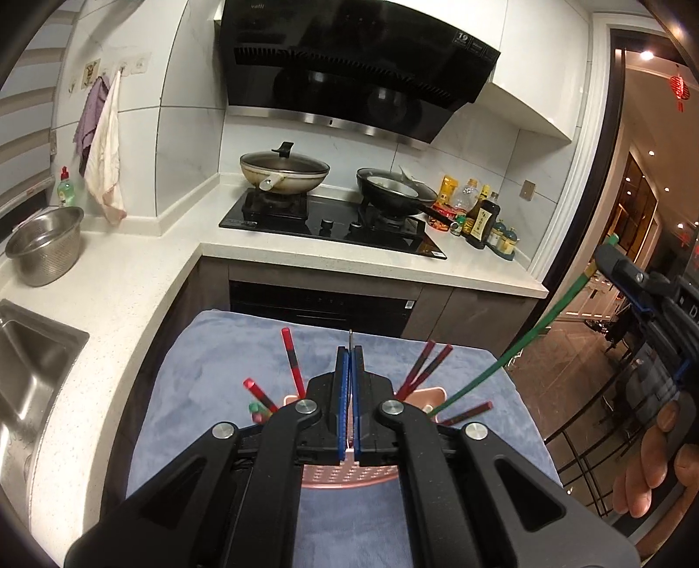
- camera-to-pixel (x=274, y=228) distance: 79 centimetres.
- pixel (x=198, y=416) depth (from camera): 32 centimetres.
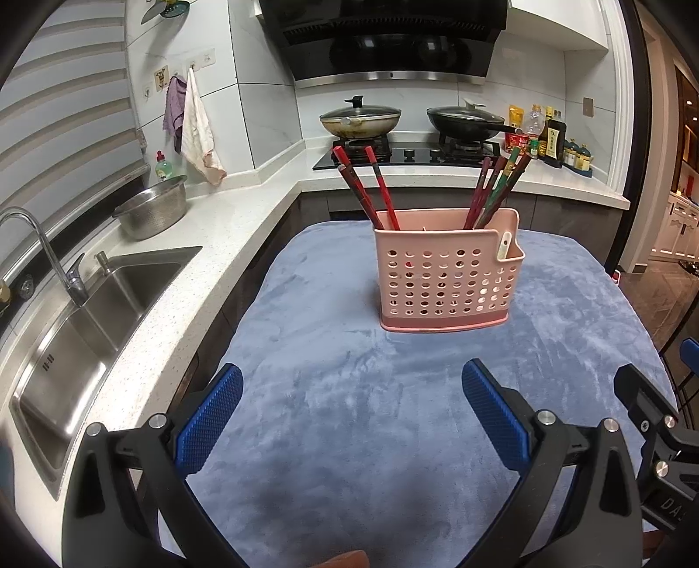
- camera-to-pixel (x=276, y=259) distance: 57 centimetres.
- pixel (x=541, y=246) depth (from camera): 47 centimetres.
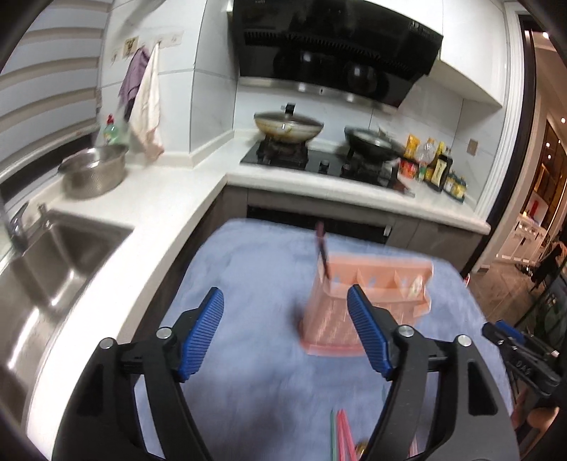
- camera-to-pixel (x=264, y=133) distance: 88 centimetres.
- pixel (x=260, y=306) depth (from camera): 36 centimetres.
